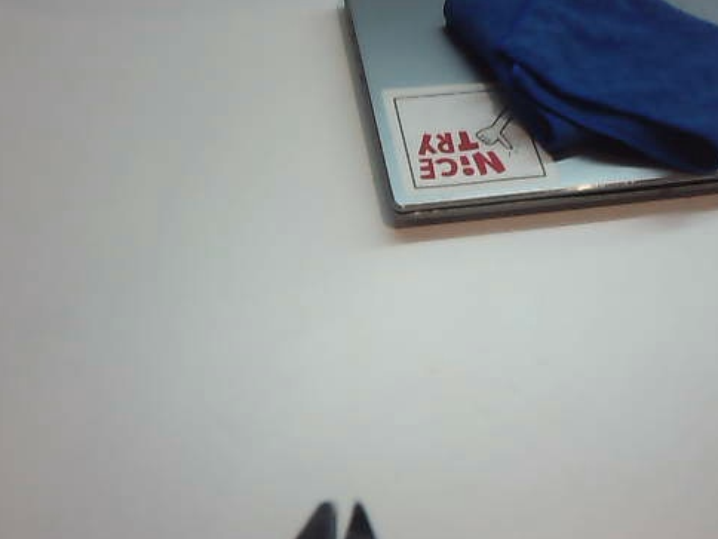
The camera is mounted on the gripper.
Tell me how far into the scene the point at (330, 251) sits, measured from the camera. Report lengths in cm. 37.1 cm
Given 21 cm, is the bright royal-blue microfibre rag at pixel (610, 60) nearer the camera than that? no
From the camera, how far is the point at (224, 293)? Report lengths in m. 0.356 m
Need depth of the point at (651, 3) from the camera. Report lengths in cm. 44.9 cm
